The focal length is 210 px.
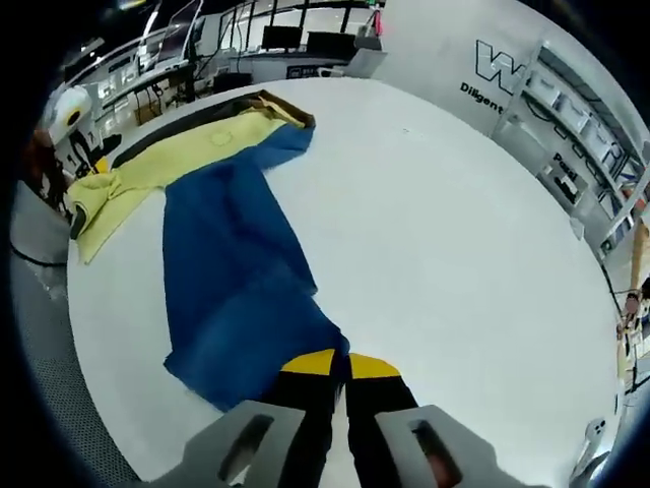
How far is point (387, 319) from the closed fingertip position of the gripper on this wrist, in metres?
0.029

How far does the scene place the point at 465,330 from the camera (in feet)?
0.477

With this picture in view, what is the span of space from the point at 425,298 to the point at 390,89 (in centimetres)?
89.0

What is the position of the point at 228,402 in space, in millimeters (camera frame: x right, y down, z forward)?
(-63, 85, 90)

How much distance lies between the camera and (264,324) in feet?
0.391

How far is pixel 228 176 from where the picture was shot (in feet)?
0.590

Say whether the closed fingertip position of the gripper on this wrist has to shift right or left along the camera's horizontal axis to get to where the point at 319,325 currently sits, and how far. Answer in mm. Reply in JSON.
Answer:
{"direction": "left", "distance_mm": 22}

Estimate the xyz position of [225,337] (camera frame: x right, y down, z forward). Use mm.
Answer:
(-66, 49, 108)

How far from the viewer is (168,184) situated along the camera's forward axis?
0.572 ft

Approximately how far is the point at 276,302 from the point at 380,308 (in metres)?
0.071

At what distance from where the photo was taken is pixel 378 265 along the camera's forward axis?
166mm

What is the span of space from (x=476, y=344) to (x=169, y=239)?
27.1 centimetres

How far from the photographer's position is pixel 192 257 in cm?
13.4

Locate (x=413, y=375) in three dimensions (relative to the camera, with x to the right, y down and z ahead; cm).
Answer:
(5.1, 8.1, 12.1)

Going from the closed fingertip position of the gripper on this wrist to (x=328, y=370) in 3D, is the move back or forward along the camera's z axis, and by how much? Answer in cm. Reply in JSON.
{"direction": "back", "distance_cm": 4.4}

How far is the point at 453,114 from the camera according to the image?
1776 mm

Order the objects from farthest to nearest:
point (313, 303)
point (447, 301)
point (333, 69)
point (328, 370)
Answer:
point (333, 69) → point (447, 301) → point (313, 303) → point (328, 370)

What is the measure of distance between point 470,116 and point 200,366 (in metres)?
2.718

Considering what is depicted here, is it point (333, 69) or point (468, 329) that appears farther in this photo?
point (333, 69)

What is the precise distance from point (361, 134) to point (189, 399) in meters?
0.375

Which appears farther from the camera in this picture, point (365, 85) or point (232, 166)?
point (365, 85)

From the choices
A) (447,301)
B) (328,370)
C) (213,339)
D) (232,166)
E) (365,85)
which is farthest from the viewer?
(365,85)

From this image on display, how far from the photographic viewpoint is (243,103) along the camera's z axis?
26.9 cm

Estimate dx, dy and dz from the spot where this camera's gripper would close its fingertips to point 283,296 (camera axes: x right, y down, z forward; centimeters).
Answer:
(-4.5, -2.9, 0.4)

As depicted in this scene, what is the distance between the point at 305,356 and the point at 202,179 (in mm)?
192

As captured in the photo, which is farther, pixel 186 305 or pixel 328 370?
pixel 186 305

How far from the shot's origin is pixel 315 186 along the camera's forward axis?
206 millimetres
